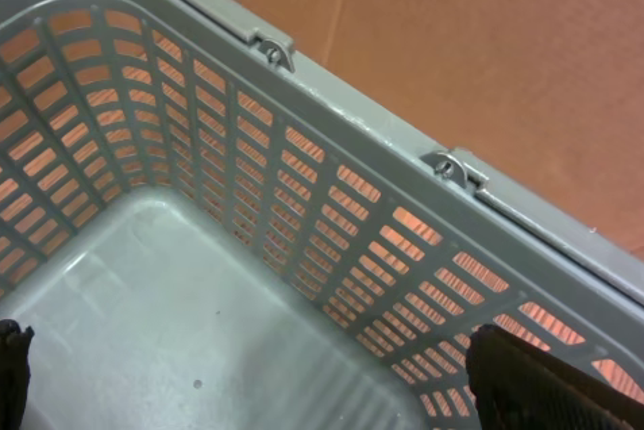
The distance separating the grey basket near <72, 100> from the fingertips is 26.8 centimeters.
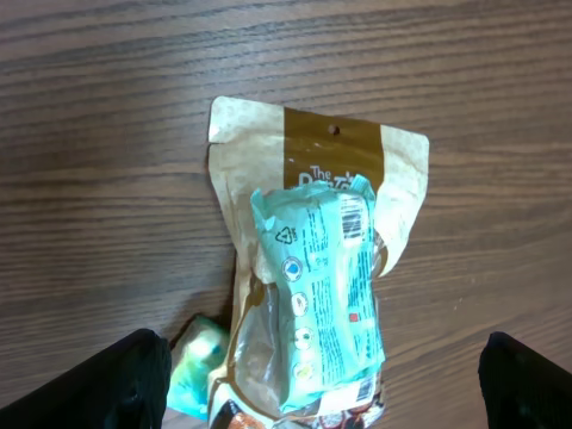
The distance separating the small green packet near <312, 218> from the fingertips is 11.9 centimeters.
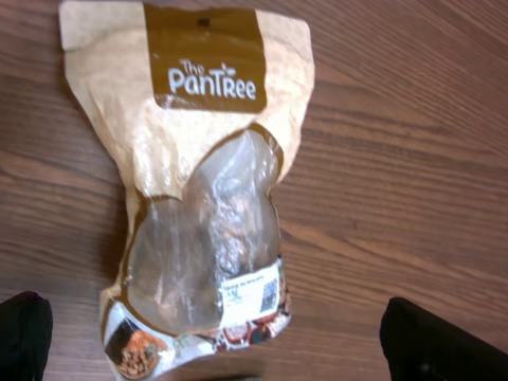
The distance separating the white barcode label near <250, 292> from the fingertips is 12.8 centimeters.
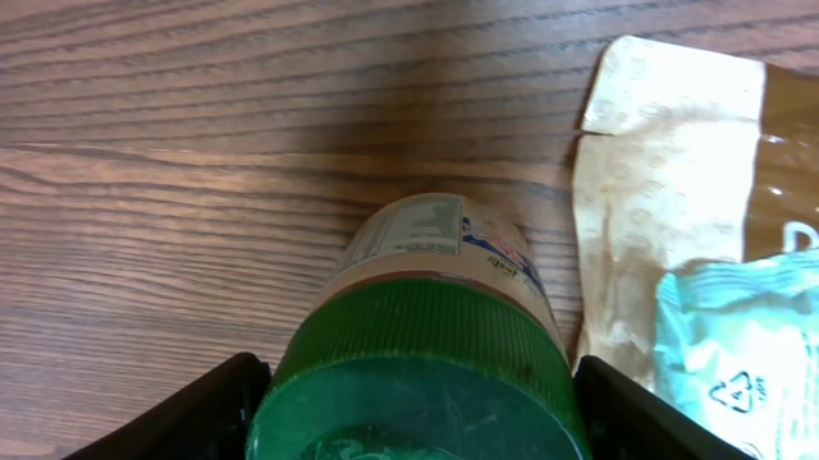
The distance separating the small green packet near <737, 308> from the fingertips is 7.7 centimeters.
